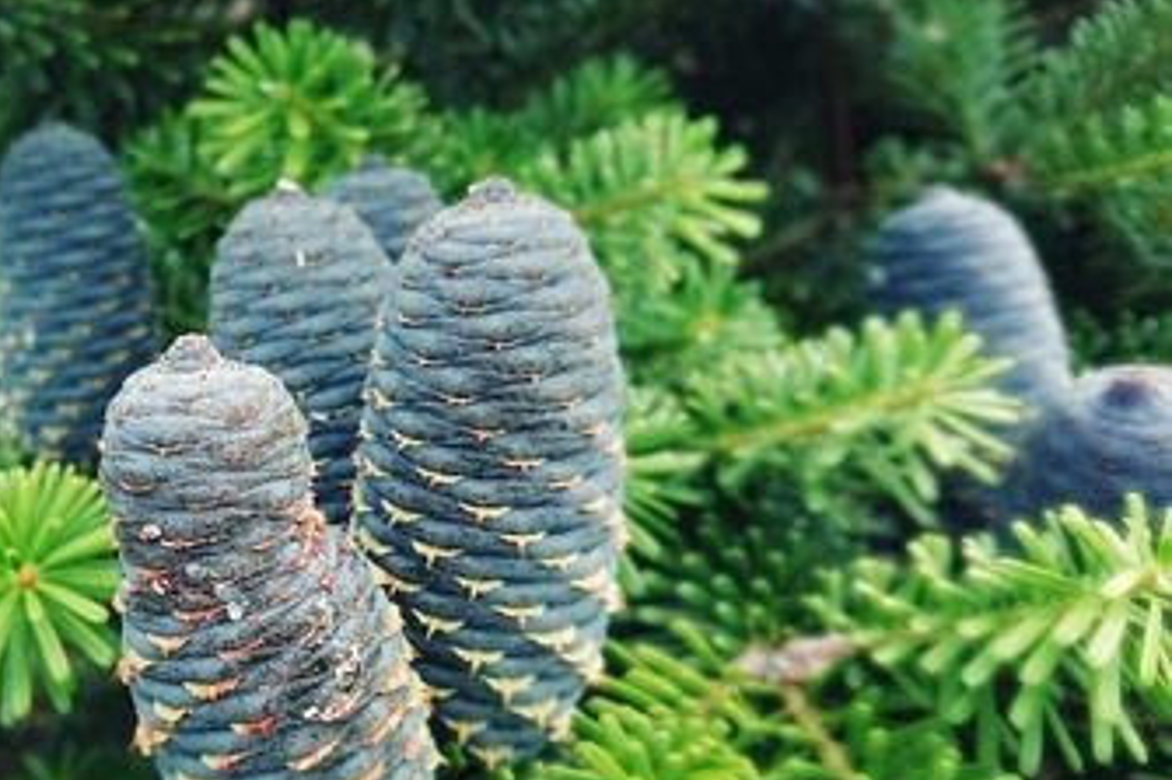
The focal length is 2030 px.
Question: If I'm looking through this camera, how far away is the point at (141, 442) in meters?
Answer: 0.196

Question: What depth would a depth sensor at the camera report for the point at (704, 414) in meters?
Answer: 0.271

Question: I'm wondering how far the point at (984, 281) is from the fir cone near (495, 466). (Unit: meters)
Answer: 0.090

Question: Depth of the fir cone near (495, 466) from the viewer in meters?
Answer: 0.218

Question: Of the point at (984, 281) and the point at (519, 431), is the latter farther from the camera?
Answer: No.

